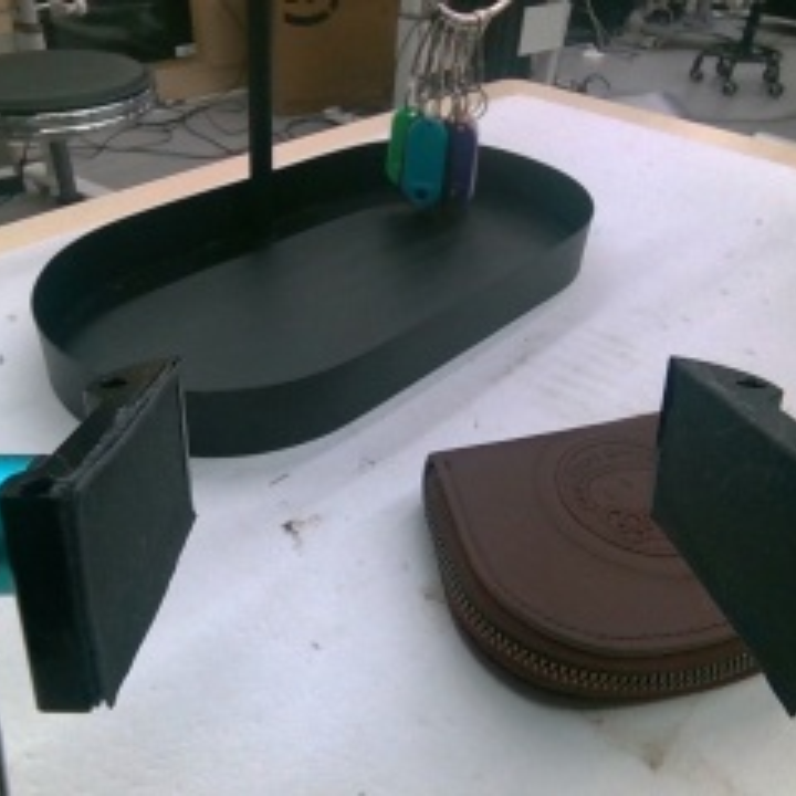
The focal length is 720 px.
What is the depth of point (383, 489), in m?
0.248
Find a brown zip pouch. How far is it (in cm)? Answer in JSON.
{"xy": [578, 605], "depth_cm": 18.0}
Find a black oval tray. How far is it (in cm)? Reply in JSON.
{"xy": [313, 290], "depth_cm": 35.2}
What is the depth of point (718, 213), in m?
0.445
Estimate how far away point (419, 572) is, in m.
0.221
